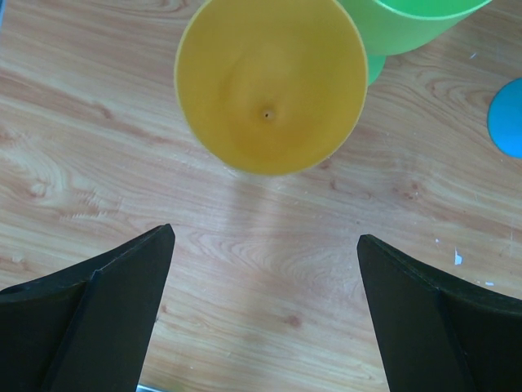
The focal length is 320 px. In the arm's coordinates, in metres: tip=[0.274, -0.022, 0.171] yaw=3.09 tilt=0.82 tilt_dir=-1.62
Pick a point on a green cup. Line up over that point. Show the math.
Green cup: at (394, 26)
Spot straight below the gripper: (267, 209)
Offset right in the picture ≈ 0.057 m
Offset up in the picture ≈ 0.098 m
Picture right, in the arm's axes = (cos(yaw), sin(yaw)) = (cos(3.09), sin(3.09)) = (-0.999, 0.052)
Picture up, in the arm's axes = (-sin(yaw), cos(yaw)) = (-0.052, -0.999)
Move = offset right * picture right + offset up * picture up = 0.057 * (-0.999, 0.052) + 0.098 * (-0.052, -0.999) = (-0.062, -0.095) m
New position = tip + move = (0.274, -0.022) + (-0.062, -0.095) = (0.212, -0.117) m
Length of the move = sqrt((-0.062)^2 + (-0.095)^2) = 0.113 m
Lined up to begin with (within 0.02 m)? 0.113 >= 0.02, so no
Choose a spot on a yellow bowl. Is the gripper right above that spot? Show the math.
Yellow bowl: at (271, 73)
Spot straight below the gripper: (267, 209)
Offset right in the picture ≈ 0.002 m
Offset up in the picture ≈ 0.099 m
Picture right, in the arm's axes = (cos(yaw), sin(yaw)) = (cos(3.09), sin(3.09)) = (-0.999, 0.052)
Picture up, in the arm's axes = (-sin(yaw), cos(yaw)) = (-0.052, -0.999)
Move = offset right * picture right + offset up * picture up = 0.002 * (-0.999, 0.052) + 0.099 * (-0.052, -0.999) = (-0.007, -0.099) m
New position = tip + move = (0.274, -0.022) + (-0.007, -0.099) = (0.267, -0.121) m
Length of the move = sqrt((-0.007)^2 + (-0.099)^2) = 0.099 m
Lined up (within 0.02 m)? 0.099 >= 0.02, so no
